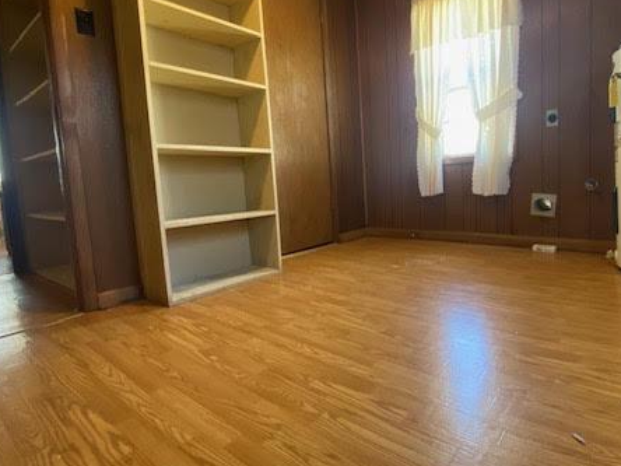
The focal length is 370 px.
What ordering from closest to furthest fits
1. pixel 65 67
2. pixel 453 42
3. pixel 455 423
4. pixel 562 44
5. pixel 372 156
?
pixel 455 423 < pixel 65 67 < pixel 562 44 < pixel 453 42 < pixel 372 156

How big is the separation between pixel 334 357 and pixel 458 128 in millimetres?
2210

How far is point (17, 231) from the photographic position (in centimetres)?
284

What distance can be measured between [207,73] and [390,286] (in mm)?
1464

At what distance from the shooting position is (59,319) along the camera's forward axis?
5.79 ft

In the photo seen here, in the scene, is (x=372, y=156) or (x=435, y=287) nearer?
(x=435, y=287)

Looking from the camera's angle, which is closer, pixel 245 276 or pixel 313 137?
pixel 245 276

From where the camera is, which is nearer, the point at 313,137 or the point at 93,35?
the point at 93,35

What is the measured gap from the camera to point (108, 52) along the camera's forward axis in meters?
1.83

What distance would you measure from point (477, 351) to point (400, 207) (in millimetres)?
2157

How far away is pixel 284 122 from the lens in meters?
2.72

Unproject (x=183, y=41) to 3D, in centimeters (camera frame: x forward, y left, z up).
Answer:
(207, 68, 106)

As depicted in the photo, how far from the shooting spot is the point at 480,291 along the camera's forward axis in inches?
63.0

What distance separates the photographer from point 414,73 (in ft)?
9.16

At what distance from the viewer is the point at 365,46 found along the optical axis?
124 inches

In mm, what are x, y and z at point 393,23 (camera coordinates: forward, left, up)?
(2915, -706, 1765)

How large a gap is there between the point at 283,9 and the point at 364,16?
84 cm

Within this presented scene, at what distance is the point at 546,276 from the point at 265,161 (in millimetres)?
1647

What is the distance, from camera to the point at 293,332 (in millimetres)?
1367

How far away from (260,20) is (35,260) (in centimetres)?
227

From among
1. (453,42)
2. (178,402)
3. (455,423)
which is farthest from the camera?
(453,42)

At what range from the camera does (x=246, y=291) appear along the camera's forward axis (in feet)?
6.35

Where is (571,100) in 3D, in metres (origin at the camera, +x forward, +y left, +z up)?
(2.07, -1.65, 0.84)
